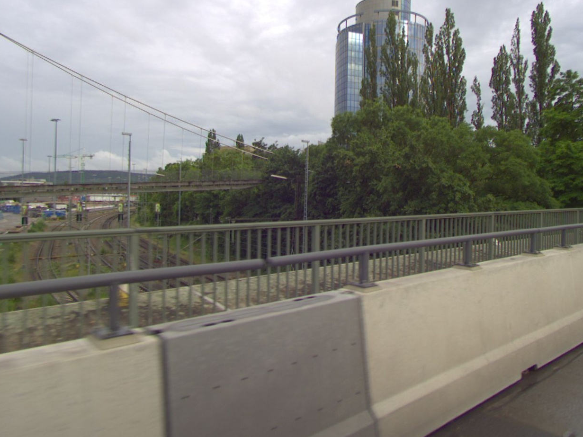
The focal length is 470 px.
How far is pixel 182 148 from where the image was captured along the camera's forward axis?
53415 mm

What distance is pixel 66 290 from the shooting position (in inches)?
1801

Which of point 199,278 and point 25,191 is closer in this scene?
point 25,191

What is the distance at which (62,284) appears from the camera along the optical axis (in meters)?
48.5

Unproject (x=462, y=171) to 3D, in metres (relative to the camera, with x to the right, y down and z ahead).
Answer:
(12.07, -3.21, 33.30)

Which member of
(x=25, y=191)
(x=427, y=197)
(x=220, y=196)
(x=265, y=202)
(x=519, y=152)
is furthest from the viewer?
(x=220, y=196)

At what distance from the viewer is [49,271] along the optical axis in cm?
5654

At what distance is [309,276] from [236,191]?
63.0 ft

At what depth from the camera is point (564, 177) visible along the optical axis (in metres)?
41.6

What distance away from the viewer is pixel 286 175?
165ft

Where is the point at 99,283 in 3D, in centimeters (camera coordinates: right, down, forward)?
(-1959, 638, 4815)

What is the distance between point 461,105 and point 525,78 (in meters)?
14.9

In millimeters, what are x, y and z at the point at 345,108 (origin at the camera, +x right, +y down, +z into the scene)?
(5140, -10119, 44335)

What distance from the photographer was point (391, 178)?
32.8 meters

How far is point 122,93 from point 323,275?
998 inches

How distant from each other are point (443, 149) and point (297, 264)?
21.7 meters

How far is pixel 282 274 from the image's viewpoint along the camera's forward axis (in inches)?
1946

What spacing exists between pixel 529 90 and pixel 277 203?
5067 cm

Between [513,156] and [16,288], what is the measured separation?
1617 inches

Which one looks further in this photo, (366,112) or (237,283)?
(237,283)

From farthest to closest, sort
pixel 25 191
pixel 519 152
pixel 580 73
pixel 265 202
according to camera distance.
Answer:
pixel 265 202
pixel 580 73
pixel 25 191
pixel 519 152

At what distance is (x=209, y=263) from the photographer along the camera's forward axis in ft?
201

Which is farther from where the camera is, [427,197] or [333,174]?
[333,174]
